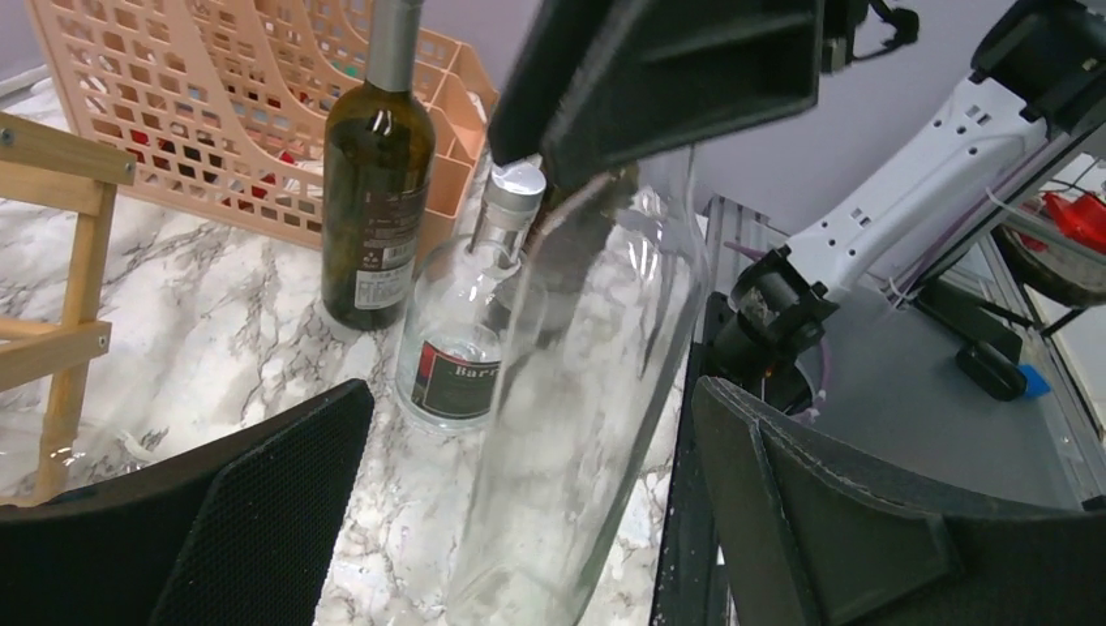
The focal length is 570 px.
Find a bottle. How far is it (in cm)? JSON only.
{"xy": [378, 153], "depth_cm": 36.5}
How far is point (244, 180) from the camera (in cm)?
48.8
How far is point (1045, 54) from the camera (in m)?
0.396
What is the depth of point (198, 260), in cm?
48.9
